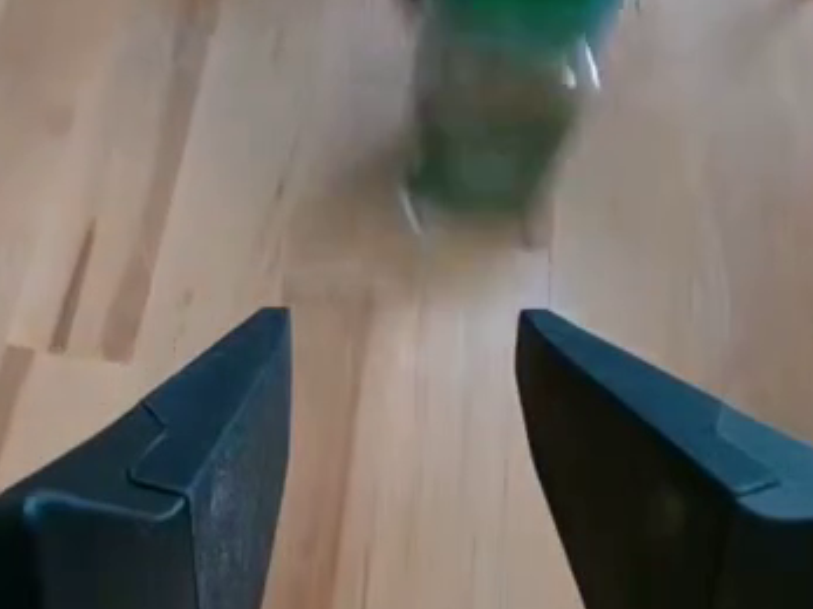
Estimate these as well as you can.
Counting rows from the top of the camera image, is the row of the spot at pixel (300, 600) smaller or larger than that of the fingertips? larger
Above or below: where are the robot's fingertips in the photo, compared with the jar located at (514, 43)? below
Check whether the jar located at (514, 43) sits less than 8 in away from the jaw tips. yep
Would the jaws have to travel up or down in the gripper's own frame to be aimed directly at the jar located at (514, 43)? up
